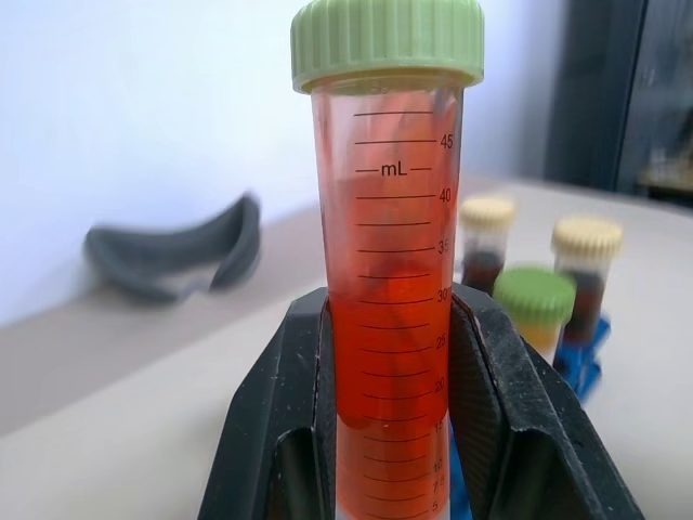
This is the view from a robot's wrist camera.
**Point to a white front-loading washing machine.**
no white front-loading washing machine visible

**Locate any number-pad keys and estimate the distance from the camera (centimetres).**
not in the image

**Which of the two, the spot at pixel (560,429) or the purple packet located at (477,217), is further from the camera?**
not in the image

